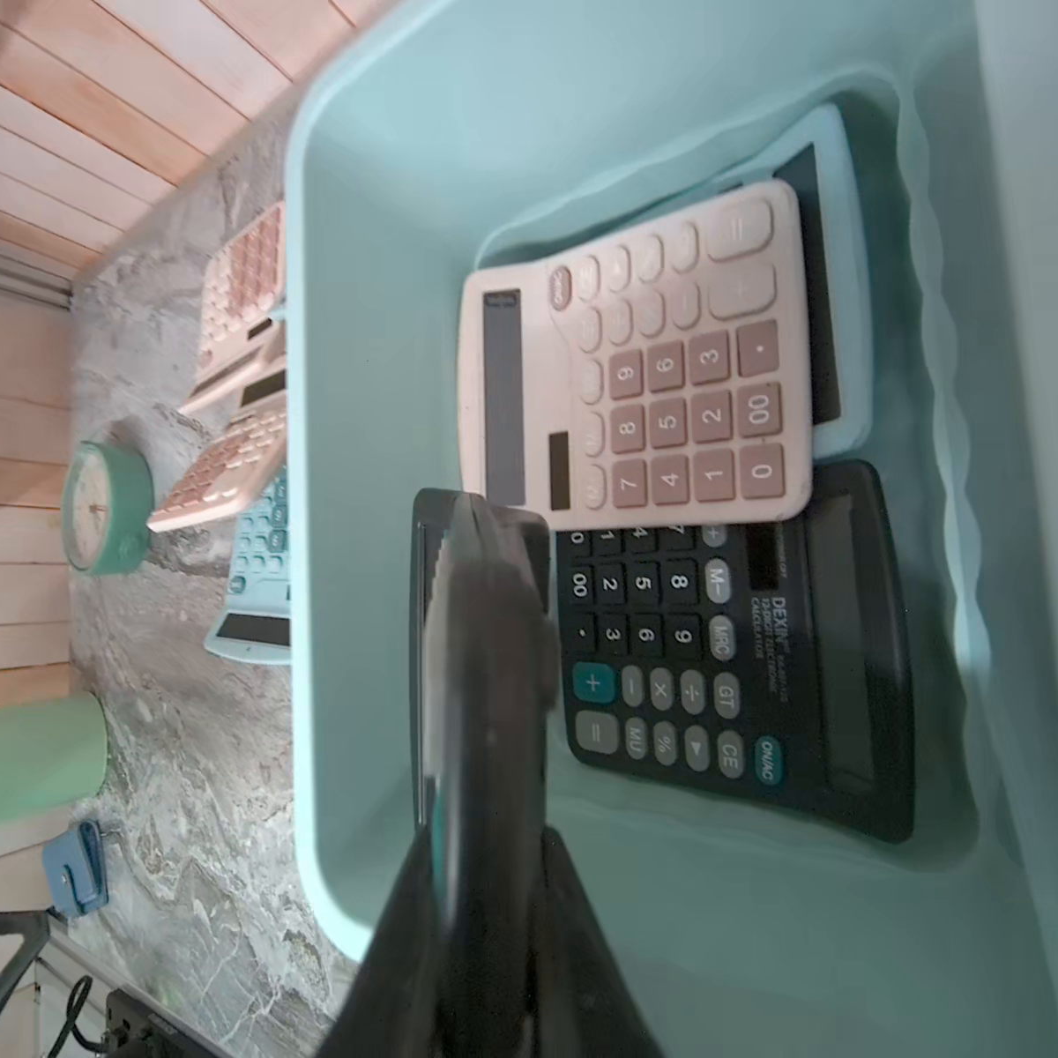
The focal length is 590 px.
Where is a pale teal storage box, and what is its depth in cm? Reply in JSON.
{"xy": [1022, 512], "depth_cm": 11.0}
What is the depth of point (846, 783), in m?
0.203
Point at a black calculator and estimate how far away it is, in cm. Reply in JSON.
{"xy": [733, 637], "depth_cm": 22.6}
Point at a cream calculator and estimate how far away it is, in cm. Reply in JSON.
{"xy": [634, 346], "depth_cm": 24.2}
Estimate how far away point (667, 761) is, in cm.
24.1
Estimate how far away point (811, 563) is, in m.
0.210
